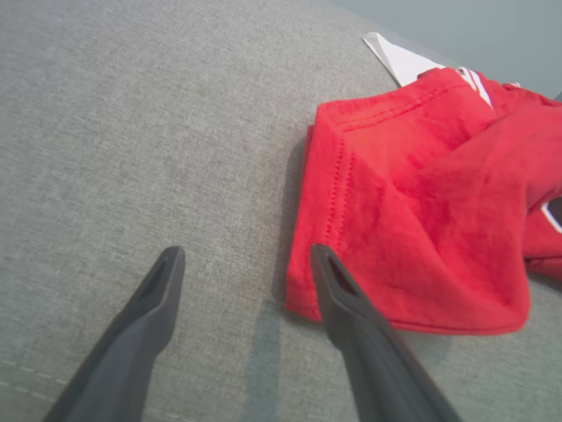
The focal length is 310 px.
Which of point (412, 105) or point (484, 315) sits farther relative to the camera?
point (412, 105)

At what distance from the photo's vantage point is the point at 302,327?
0.13m

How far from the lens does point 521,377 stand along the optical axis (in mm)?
151

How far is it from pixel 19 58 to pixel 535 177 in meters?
0.26

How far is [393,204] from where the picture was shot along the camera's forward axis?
13.0 centimetres

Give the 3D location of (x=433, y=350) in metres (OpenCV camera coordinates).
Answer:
(0.069, 0.063, 0.141)

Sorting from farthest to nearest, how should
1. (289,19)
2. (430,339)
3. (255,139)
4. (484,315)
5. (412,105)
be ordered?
(289,19) > (412,105) > (255,139) > (430,339) > (484,315)

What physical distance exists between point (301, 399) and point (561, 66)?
35.11 inches

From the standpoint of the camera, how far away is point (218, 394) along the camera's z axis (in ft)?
0.35

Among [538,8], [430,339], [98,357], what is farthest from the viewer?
[538,8]

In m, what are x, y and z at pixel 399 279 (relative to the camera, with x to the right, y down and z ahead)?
(0.045, 0.026, 0.122)

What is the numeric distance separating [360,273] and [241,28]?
0.633ft

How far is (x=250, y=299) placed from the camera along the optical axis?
12.5 cm

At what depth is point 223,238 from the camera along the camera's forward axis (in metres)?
0.13

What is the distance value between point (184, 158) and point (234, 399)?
104mm

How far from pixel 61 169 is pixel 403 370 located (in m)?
0.14

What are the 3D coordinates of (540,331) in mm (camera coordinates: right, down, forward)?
(137, 64, 168)

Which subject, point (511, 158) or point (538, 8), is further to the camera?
point (538, 8)

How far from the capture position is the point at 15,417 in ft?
0.28

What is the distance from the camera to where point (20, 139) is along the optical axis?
12.3 centimetres

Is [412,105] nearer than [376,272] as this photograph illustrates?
No

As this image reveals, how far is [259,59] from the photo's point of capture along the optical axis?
208mm
